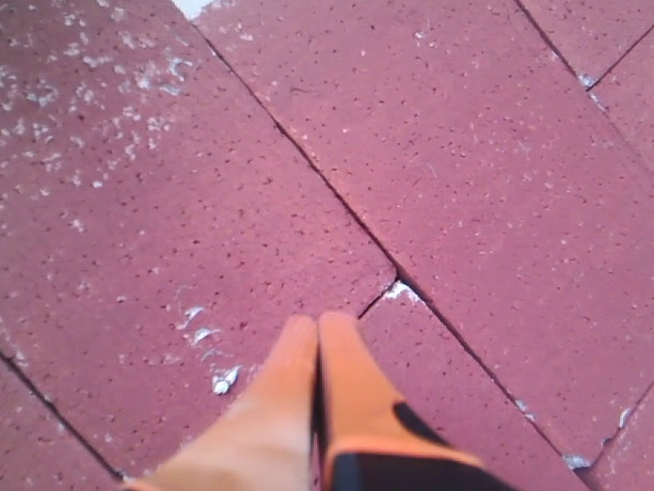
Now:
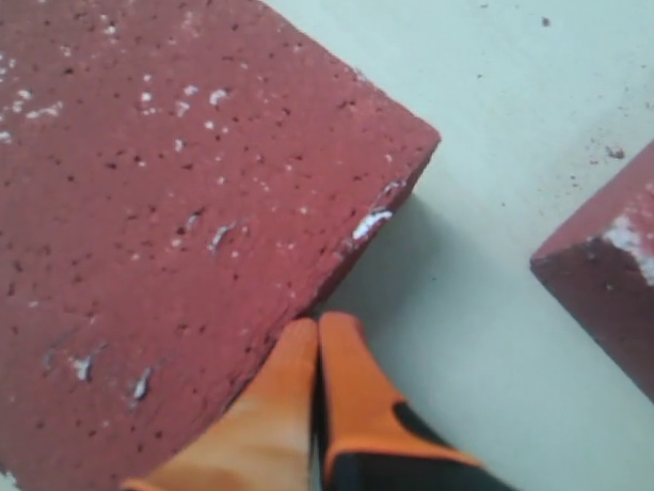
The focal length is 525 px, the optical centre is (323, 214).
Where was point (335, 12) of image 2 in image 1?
out of view
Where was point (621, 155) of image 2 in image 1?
out of view
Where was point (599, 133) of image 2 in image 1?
out of view
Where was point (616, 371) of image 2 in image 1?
out of view
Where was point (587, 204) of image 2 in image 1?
out of view
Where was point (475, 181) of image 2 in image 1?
out of view
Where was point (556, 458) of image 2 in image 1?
out of view
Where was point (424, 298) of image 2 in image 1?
out of view
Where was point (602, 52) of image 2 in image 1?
out of view
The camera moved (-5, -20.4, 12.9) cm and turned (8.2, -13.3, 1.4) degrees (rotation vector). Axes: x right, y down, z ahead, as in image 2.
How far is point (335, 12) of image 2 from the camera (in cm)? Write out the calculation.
In image 1: out of view, so can't triangulate
Estimated depth ≈ 19.4 cm
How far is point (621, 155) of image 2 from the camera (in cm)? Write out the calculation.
In image 1: out of view, so can't triangulate
Estimated depth ≈ 18.5 cm
